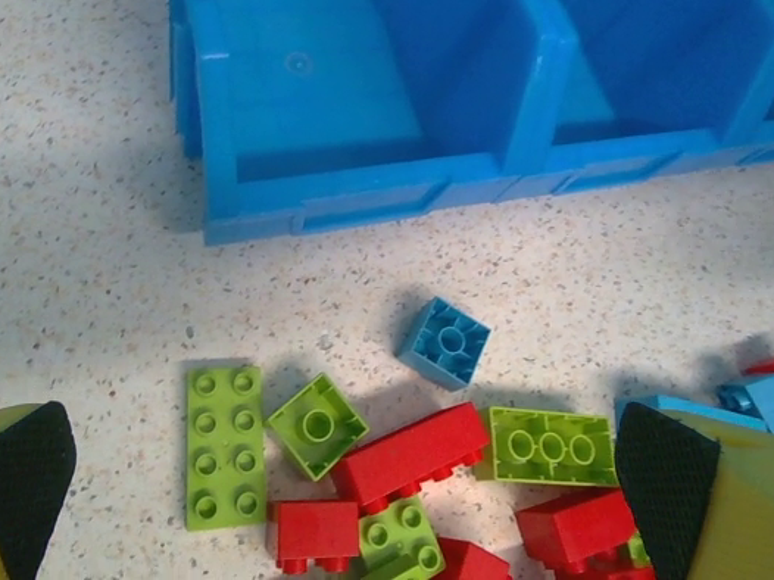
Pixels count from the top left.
left or right: which way must the light blue brick at pixel [443, 348] be moved to line up with the gripper? -> left
Would translating the studs-up lime brick at pixel [224, 396] in the image's +x direction increase its horizontal distance from the gripper? Write 1 for yes and 0 for no. -> 0
Given that the green brick at pixel [537, 446] won't move, must the studs-up lime brick at pixel [224, 396] go left or right to reach it? -> right
Going by the picture alone, is the green brick at pixel [537, 446] up or down from the light blue brick at pixel [443, 348]? One word. -> down
